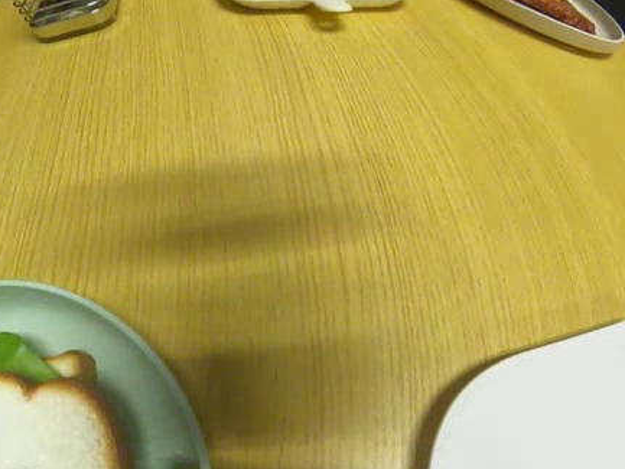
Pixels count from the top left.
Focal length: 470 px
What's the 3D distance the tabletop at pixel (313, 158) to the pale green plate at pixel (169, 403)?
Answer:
Roughly 16.0 centimeters in a straight line.
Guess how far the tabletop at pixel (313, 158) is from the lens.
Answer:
It's about 25.4 centimeters away.
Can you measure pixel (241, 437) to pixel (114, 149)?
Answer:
It's about 19.6 centimeters.
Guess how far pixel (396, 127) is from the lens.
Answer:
26.7 centimeters.
